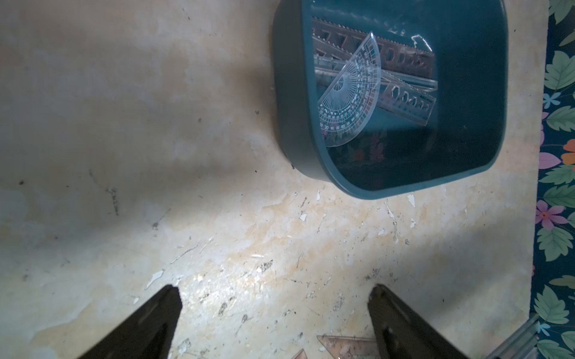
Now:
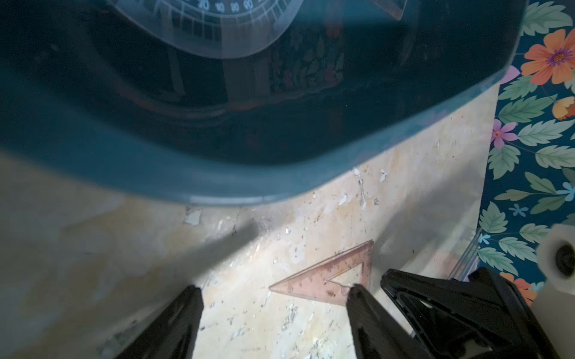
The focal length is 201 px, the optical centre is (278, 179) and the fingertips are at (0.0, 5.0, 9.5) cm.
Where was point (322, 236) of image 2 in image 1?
[365, 253]
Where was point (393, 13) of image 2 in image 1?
[420, 123]
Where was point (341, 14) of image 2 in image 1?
[385, 125]
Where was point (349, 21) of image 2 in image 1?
[390, 128]
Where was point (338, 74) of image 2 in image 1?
[382, 156]
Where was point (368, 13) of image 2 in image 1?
[403, 124]
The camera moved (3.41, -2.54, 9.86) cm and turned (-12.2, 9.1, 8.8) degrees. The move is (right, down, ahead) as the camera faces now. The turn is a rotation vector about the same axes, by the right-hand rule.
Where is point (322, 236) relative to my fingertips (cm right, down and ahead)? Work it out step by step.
In image 1: (365, 253)
Lens distortion: small
Corrected for the turn = (365, 253) rotated by (12.2, -9.1, -8.8) degrees = (332, 194)
Disparity in y = 194 − 236 = -42 px
Pixels from centre = 194 − 179 = 15 px
Depth = (focal length × move down − pixels from centre × move ahead) / disparity = (201 × (-2.54) − 15 × 9.86) / (-42) = (-510.54 − 147.9) / (-42) = -658.44 / (-42) = 15.7 cm
Right of the camera ≈ 3.5 cm
Down from the camera ≈ 4.2 cm
From the fingertips = (right, down, depth) − fingertips = (3.5, 4.2, 15.7) − (0.0, 5.0, 9.5) = (3.5, -0.8, 6.2) cm
If I closed now, would that point be between the fingertips? no
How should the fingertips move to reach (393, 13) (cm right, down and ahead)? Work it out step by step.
In image 1: (420, 123)
Lens distortion: small, but non-square pixels can throw off triangulation
Depth by eye ≈ 14.1 cm
Right of the camera ≈ 8.1 cm
Down from the camera ≈ -11.0 cm
From the fingertips = (right, down, depth) − fingertips = (8.1, -11.0, 14.1) − (0.0, 5.0, 9.5) = (8.1, -16.0, 4.6) cm
If I closed now, would that point be between the fingertips? no
